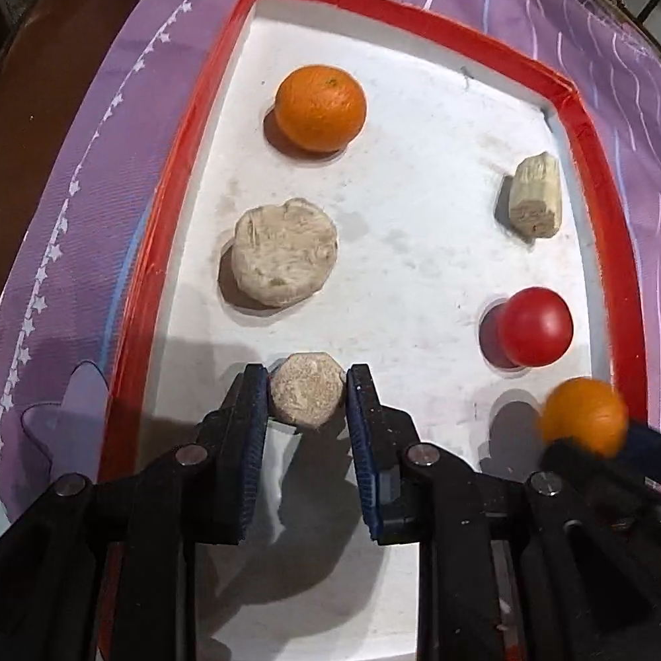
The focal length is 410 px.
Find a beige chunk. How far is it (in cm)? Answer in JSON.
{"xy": [307, 385], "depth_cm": 11.1}
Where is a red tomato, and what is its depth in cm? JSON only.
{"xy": [535, 328], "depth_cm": 13.2}
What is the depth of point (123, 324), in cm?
10.0
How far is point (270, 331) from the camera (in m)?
0.136
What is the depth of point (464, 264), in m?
0.163
